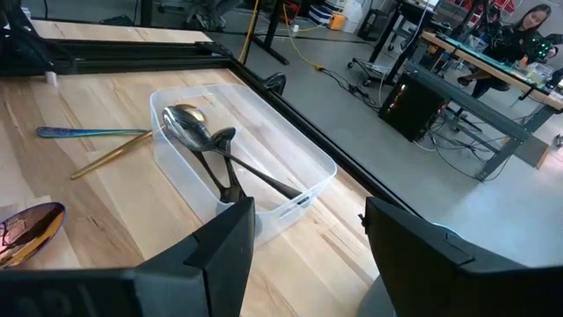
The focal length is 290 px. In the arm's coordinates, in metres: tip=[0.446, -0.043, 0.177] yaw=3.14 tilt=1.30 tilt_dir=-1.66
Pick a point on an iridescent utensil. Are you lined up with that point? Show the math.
Iridescent utensil: at (30, 228)
Where the gripper would land if lowered vertically: below the picture
Offset right in the picture ≈ -0.174 m
Offset up in the picture ≈ 0.068 m
Picture right, in the arm's axes = (cos(yaw), sin(yaw)) = (cos(3.14), sin(3.14)) = (-1.000, 0.002)
Picture up, in the arm's axes = (-sin(yaw), cos(yaw)) = (-0.002, -1.000)
Move = offset right · picture right + offset up · picture up = -0.174 · (-1.000, 0.002) + 0.068 · (-0.002, -1.000) = (0.174, -0.068) m
New position = tip + move = (0.446, -0.043) + (0.174, -0.068) = (0.620, -0.111) m
Distance to move = √(0.174² + (-0.068)²) = 0.187 m
Lined up (within 0.02 m)? 0.187 ≥ 0.02, so no
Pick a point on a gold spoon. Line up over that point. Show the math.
Gold spoon: at (112, 154)
Where the gripper would land if lowered vertically: below the picture
Offset right in the picture ≈ -0.170 m
Offset up in the picture ≈ 0.190 m
Picture right, in the arm's axes = (cos(yaw), sin(yaw)) = (cos(3.14), sin(3.14)) = (-1.000, 0.002)
Picture up, in the arm's axes = (-sin(yaw), cos(yaw)) = (-0.002, -1.000)
Move = offset right · picture right + offset up · picture up = -0.170 · (-1.000, 0.002) + 0.190 · (-0.002, -1.000) = (0.170, -0.190) m
New position = tip + move = (0.446, -0.043) + (0.170, -0.190) = (0.616, -0.233) m
Distance to move = √(0.170² + (-0.190)²) = 0.255 m
Lined up before moving (within 0.02 m)? 0.255 ≥ 0.02, so no
